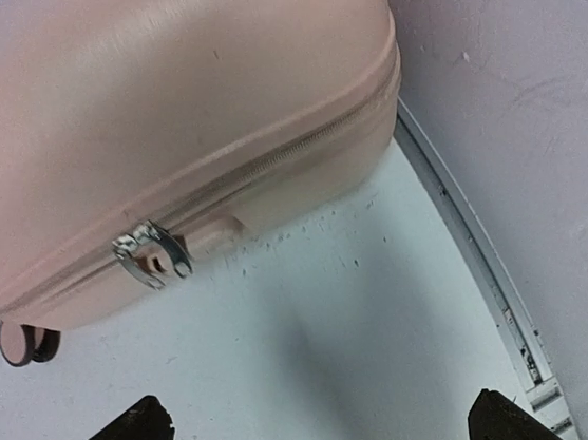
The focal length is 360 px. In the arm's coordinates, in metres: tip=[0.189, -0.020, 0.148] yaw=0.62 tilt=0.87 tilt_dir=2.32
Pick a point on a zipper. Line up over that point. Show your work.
Zipper: at (236, 180)
Where the gripper would land: (359, 396)
Gap right in the image ~ -0.055 m
Gap up in the image ~ 0.116 m
Image right, in the arm's axes = (cos(yaw), sin(yaw)) = (cos(0.62), sin(0.62)) = (0.814, 0.581)
Image up, in the arm's axes = (-sin(yaw), cos(yaw)) = (-0.581, 0.814)
Move = gap right * image right + gap up * image up = -0.055 * (0.814, 0.581) + 0.116 * (-0.581, 0.814) = (-0.112, 0.062) m
Target = tip + move = (0.189, -0.020) + (-0.112, 0.062) = (0.077, 0.042) m
Distance to move = sqrt((-0.112)**2 + 0.062**2) = 0.128 m
Already lined up (within 0.02 m)? 0.128 >= 0.02, so no
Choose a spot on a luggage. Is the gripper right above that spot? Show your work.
Luggage: at (171, 119)
Where the gripper would land: (359, 396)
Gap right in the image ~ -0.068 m
Gap up in the image ~ 0.120 m
Image right, in the arm's axes = (cos(yaw), sin(yaw)) = (cos(0.62), sin(0.62)) = (0.814, 0.581)
Image up, in the arm's axes = (-sin(yaw), cos(yaw)) = (-0.581, 0.814)
Move = gap right * image right + gap up * image up = -0.068 * (0.814, 0.581) + 0.120 * (-0.581, 0.814) = (-0.125, 0.058) m
Target = tip + move = (0.189, -0.020) + (-0.125, 0.058) = (0.064, 0.038) m
Distance to move = sqrt((-0.125)**2 + 0.058**2) = 0.138 m
Lined up (within 0.02 m)? 0.138 >= 0.02, so no
